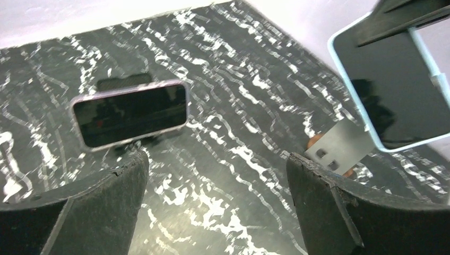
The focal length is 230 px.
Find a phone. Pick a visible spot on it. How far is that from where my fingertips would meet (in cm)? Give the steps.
Where the fingertips would meet: pixel (217, 157), depth ~ 14.9 cm
Phone: pixel (119, 116), depth ~ 29.8 cm
Ahead = object depth - fingertip depth = 29.8 - 14.9 = 14.9 cm
Right of the fingertips ~ -12.9 cm
Down from the fingertips ~ -3.5 cm
Total distance = sqrt(ahead**2 + right**2 + down**2) = sqrt(14.9**2 + (-12.9)**2 + (-3.5)**2) = 20.0 cm
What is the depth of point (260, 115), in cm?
44.7
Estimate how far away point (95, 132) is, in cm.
29.0
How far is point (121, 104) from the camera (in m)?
0.292
